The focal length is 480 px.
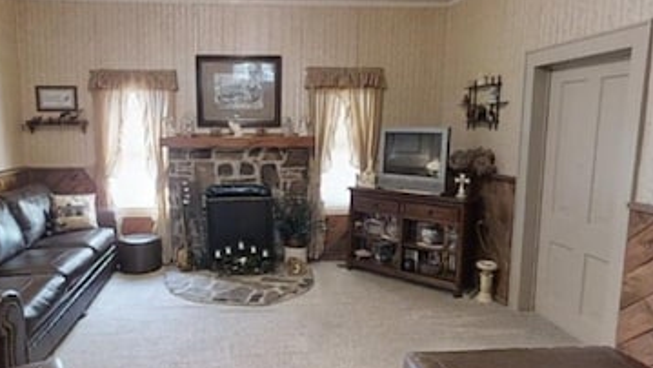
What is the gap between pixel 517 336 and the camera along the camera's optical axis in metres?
3.73

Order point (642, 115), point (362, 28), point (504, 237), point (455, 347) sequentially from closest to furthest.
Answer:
point (642, 115) < point (455, 347) < point (504, 237) < point (362, 28)

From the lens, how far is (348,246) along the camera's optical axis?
201 inches

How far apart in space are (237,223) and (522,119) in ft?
9.00

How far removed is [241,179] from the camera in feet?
16.8

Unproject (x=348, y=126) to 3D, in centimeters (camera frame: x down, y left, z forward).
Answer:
(-64, -21, 531)

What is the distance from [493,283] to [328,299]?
148cm

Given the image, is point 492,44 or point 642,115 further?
point 492,44

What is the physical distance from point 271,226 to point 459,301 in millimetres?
1889

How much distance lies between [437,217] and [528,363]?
93.5 inches

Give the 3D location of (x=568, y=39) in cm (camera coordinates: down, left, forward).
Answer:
(-101, -164, 353)

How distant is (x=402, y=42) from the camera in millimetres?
5327

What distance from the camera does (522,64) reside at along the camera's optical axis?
4050 millimetres

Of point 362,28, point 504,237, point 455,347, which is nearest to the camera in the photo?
point 455,347

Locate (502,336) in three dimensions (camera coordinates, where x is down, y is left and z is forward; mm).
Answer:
(1096, -1244, 3709)

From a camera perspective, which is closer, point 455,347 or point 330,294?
point 455,347

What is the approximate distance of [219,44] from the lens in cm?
492

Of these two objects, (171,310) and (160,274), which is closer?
(171,310)

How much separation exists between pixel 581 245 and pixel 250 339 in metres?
2.45

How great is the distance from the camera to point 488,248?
456 centimetres

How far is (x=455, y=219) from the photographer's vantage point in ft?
14.6

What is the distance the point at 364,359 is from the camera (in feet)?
10.4

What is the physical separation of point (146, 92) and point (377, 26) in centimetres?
259
